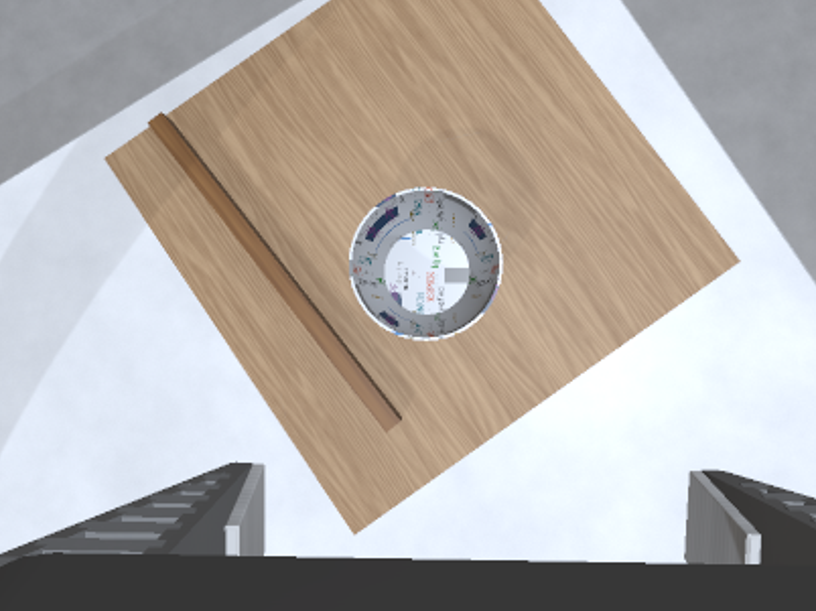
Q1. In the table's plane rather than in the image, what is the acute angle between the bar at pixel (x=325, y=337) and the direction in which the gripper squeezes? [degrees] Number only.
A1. 51

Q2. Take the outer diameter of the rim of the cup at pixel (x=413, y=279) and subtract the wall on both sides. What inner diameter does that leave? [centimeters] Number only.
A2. 8.5

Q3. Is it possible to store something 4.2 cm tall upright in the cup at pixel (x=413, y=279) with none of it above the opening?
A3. Yes

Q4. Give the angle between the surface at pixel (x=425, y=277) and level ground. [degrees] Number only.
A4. 0

